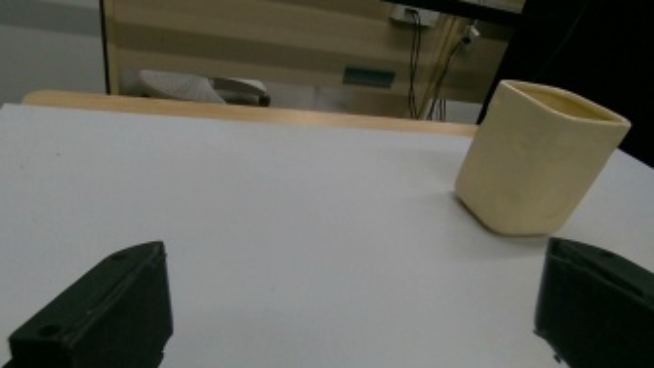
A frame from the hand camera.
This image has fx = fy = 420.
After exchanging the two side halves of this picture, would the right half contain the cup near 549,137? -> no
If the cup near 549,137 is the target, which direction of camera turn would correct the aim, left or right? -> right
